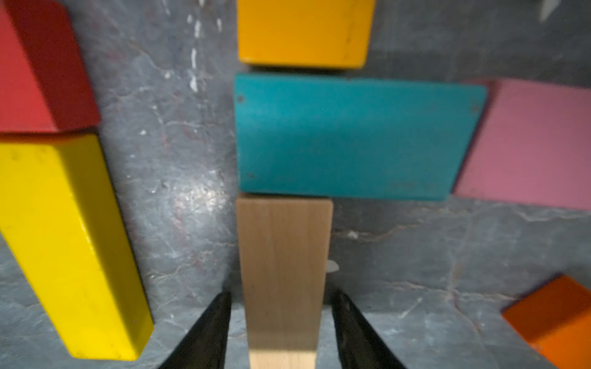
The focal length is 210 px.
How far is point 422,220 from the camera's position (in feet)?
0.261

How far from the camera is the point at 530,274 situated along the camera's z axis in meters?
0.088

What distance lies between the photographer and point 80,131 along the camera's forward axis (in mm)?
66

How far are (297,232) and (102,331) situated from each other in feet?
0.298

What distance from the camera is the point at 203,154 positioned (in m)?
0.071

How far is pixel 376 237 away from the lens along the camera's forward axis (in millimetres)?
83

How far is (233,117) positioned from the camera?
66mm

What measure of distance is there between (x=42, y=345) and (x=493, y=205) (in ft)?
0.744

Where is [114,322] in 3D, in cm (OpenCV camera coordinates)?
(-6.9, 5.1, 8.2)

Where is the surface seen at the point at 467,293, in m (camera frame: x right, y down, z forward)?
(0.081, 0.046, 0.093)

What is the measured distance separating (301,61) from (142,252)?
93 mm

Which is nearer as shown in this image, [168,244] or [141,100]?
[141,100]

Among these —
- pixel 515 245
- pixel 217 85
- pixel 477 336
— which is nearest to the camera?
pixel 217 85

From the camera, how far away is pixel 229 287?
94 mm

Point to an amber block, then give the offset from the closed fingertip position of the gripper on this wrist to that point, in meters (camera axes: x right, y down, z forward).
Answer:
(304, 32), offset (0.003, -0.082, -0.050)

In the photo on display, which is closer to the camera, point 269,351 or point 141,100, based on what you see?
point 141,100

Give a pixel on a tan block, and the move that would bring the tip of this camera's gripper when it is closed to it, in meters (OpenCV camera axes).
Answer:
[283, 271], offset (-0.002, -0.022, -0.022)

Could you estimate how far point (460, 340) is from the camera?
0.105 m

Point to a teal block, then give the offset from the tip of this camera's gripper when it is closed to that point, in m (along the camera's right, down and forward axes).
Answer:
[352, 137], offset (0.016, -0.062, -0.042)

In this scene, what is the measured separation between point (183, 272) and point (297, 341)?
0.184 ft

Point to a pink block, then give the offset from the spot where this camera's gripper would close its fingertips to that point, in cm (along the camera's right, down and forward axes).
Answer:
[531, 144], offset (6.3, -6.0, -4.1)
